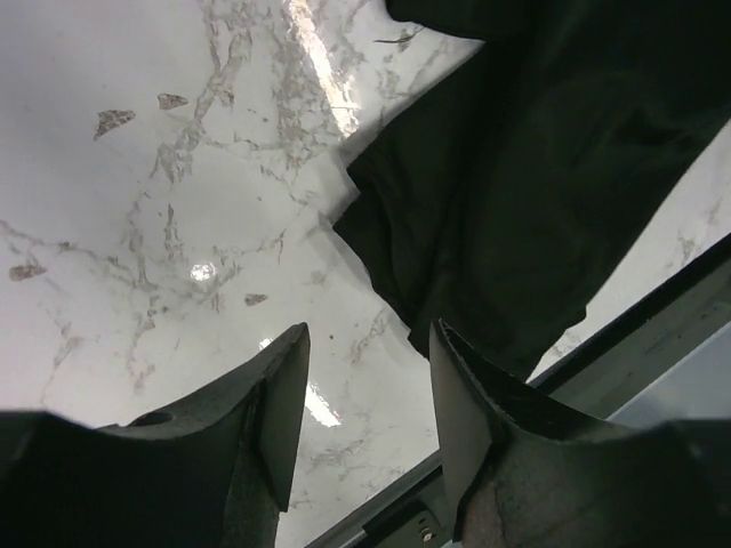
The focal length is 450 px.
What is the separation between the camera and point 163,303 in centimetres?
18.7

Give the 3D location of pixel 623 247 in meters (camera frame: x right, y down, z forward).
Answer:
(0.146, -0.017, 0.259)

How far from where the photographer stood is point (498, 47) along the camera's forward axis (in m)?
0.190

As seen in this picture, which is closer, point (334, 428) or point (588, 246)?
point (588, 246)

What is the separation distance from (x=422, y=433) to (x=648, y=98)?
0.251 metres

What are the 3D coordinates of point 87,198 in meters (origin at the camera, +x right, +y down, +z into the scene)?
(-0.099, -0.027, 0.154)

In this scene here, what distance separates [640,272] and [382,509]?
284 mm

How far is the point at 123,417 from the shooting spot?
0.674 feet

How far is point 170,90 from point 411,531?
14.77 inches

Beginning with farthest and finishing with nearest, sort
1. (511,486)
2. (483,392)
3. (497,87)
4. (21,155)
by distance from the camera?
(497,87) → (21,155) → (483,392) → (511,486)

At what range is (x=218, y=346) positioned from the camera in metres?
0.210

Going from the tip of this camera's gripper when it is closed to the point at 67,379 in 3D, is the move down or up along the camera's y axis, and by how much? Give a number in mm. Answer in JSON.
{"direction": "down", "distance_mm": 24}

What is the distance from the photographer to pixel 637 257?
1.132ft

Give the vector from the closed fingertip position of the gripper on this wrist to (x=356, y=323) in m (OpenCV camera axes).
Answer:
(-0.006, 0.007, 0.094)

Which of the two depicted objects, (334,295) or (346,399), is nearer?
(334,295)

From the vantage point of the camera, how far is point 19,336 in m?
0.167

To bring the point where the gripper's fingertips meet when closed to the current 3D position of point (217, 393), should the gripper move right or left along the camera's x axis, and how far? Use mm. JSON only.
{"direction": "left", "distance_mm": 29}

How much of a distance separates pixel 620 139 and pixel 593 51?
6.4 cm

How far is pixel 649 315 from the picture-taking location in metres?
0.405

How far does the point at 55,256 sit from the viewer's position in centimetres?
15.9

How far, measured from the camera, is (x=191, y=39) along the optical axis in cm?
14.5

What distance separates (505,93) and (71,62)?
16.0cm

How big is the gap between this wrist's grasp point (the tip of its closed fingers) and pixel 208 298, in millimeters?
83

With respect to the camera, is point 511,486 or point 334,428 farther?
point 334,428

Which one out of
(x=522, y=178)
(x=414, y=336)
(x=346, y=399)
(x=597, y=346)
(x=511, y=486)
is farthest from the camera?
(x=597, y=346)

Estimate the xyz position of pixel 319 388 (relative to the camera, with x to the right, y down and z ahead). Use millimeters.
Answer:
(-30, 64, 255)

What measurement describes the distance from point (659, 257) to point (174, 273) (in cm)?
36.3
